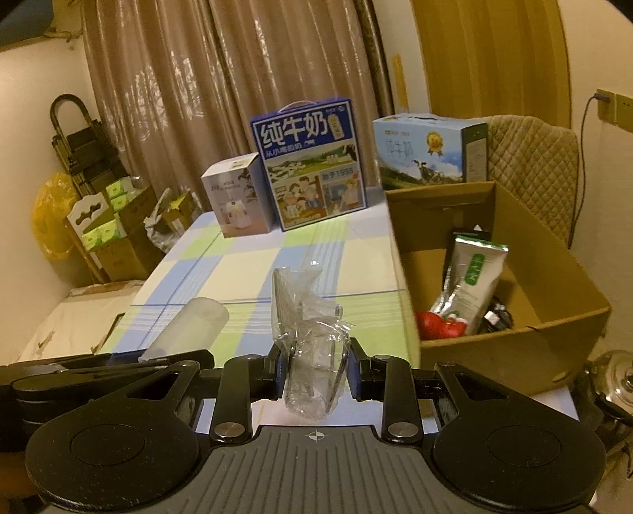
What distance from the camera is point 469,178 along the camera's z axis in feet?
1.881

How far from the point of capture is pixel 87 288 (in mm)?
1371

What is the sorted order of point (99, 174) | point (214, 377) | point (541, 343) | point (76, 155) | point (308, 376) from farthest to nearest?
point (99, 174), point (76, 155), point (541, 343), point (308, 376), point (214, 377)

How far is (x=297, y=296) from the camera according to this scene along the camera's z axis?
0.149 m

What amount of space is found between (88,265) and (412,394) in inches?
71.45

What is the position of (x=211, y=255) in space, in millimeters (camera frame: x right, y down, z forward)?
(-262, -47, 720)

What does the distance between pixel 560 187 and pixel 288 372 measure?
0.992 m

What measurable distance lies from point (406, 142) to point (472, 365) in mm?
584

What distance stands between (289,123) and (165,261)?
0.492 metres

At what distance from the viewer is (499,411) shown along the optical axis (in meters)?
0.057

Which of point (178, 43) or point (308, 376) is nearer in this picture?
point (308, 376)

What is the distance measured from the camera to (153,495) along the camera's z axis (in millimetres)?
34

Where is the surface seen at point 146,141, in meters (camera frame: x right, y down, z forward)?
(-1.135, -0.893, 1.626)

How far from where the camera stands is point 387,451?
0.051 meters

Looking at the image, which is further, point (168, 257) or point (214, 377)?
point (168, 257)

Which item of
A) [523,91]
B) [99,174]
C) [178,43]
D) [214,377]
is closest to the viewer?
[214,377]

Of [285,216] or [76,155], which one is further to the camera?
[76,155]

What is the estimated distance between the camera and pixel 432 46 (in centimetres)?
57.0

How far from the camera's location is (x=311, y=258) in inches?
24.00

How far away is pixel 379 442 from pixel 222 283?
59.5 centimetres

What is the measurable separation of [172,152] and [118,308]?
1078 millimetres

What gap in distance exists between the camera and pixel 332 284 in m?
0.531

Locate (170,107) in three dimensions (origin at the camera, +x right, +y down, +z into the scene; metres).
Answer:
(-0.898, -1.039, 1.485)
